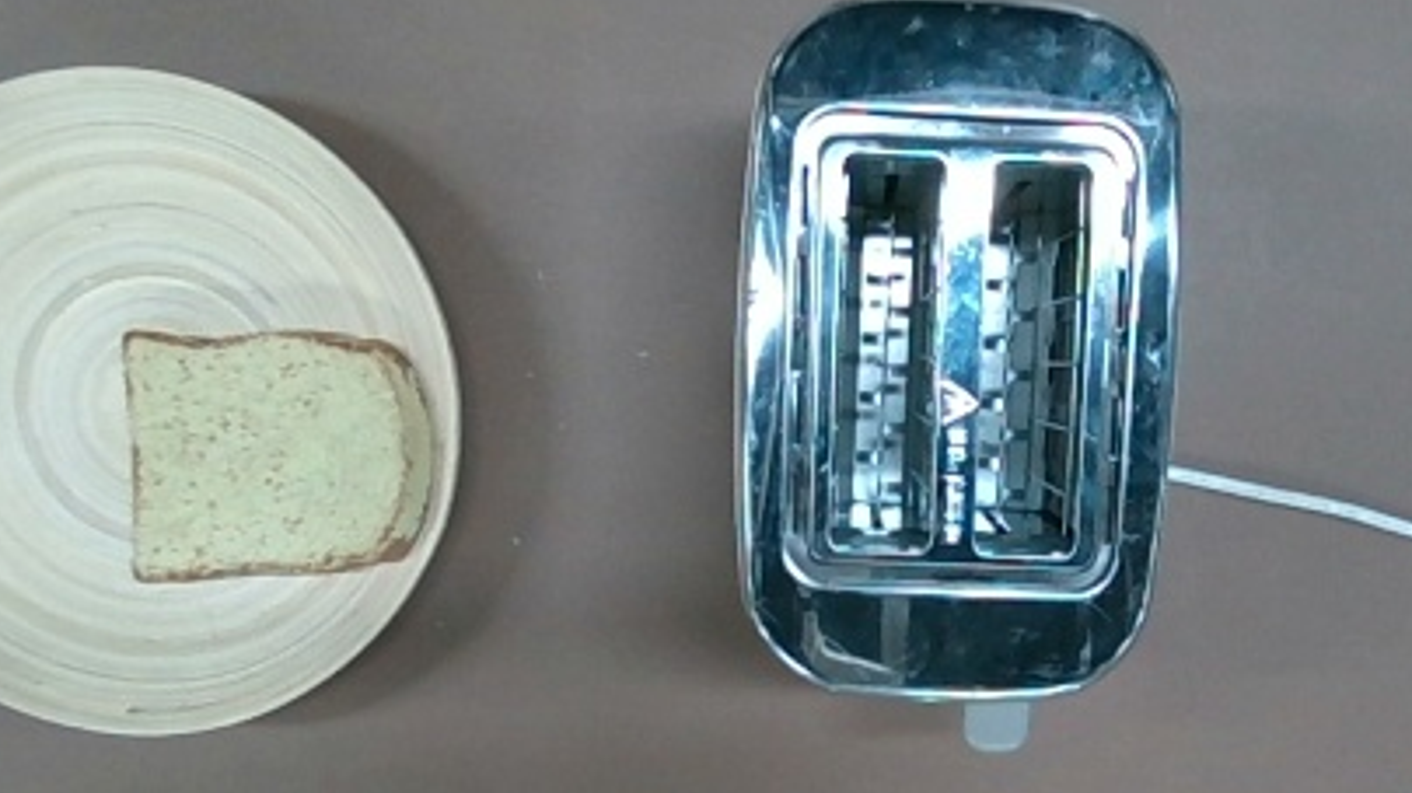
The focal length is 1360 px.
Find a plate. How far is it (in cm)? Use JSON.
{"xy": [75, 204], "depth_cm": 61.3}
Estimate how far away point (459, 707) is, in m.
0.67
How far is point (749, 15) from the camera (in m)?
0.63
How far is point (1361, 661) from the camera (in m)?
0.68
